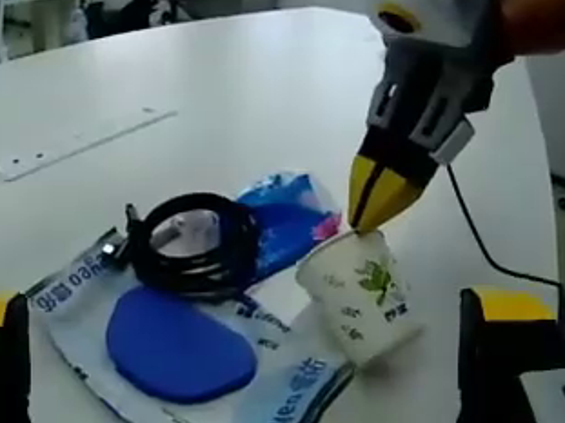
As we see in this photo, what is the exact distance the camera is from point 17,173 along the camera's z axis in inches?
15.05

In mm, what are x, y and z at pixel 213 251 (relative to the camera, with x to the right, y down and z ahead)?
(-52, 31, 291)

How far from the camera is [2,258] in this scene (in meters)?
0.28

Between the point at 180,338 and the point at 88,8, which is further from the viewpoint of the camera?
the point at 88,8

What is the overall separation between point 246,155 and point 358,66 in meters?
0.55

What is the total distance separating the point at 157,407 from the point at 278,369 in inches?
3.22

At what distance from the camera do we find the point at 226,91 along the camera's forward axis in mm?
657

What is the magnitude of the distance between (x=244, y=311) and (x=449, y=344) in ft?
0.54

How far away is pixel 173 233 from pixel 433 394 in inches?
10.13

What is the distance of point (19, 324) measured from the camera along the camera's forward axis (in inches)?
3.37

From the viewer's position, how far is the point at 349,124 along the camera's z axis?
23.17 inches

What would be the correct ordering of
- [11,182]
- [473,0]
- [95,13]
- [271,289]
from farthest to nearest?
[95,13] > [11,182] > [271,289] > [473,0]

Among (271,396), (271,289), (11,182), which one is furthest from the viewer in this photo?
(11,182)

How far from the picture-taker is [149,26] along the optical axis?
91.54 inches

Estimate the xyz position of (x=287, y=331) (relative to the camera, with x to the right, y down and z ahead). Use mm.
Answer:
(6, 86, 268)

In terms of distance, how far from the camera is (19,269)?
0.28 m

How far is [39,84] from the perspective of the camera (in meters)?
0.62

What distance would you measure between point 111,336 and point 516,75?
1.35 meters

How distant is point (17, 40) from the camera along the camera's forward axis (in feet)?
11.29

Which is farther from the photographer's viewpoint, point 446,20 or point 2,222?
point 2,222

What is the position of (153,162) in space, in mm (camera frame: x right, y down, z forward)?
(-155, -57, 444)

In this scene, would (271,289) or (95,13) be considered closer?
(271,289)

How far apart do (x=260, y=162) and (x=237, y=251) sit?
0.19 metres
